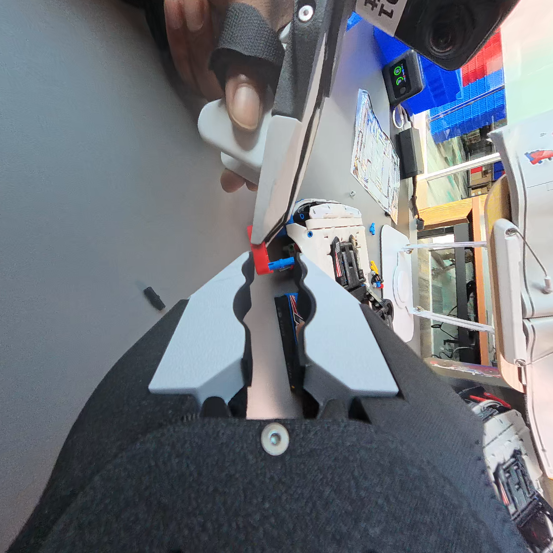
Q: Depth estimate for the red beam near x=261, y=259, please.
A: Somewhere near 141 mm.
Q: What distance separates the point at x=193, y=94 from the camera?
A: I'd estimate 176 mm.
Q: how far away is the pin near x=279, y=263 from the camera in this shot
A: I'd estimate 144 mm.
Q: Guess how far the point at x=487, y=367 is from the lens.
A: That's 487 mm.
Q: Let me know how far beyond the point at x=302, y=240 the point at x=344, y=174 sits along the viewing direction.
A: It's 139 mm farther away.
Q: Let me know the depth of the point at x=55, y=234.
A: I'd estimate 118 mm.
